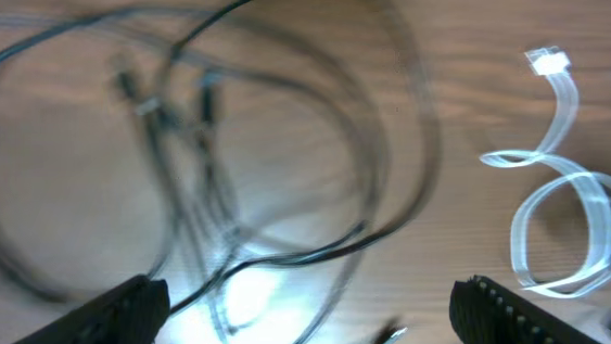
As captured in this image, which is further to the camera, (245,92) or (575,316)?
(575,316)

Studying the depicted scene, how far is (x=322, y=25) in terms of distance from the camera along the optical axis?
0.898ft

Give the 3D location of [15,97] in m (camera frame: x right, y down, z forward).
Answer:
(-0.202, -0.052, 0.247)

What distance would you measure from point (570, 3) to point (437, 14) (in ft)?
0.42

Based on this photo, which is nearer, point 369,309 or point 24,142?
point 24,142

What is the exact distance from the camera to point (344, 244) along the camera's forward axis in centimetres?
29.5

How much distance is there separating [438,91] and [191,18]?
0.670 feet

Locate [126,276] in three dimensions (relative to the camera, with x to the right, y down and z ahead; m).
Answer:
(-0.137, 0.080, 0.271)

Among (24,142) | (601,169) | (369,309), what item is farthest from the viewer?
(601,169)

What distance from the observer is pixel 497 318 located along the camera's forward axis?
0.08 m

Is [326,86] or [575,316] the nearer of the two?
[326,86]

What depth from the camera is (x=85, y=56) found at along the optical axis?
251 millimetres

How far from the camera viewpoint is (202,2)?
25.9cm

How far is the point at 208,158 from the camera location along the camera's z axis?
271 millimetres

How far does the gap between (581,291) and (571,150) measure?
141 millimetres

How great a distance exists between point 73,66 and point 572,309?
19.07 inches

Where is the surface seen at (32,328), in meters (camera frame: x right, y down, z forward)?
(-0.204, 0.117, 0.264)

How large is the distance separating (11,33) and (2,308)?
0.20 meters

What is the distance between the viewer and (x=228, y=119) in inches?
10.64

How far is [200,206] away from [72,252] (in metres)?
0.10

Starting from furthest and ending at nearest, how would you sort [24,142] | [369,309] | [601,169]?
[601,169] → [369,309] → [24,142]

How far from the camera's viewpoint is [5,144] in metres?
0.25

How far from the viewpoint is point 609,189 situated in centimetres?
33.1
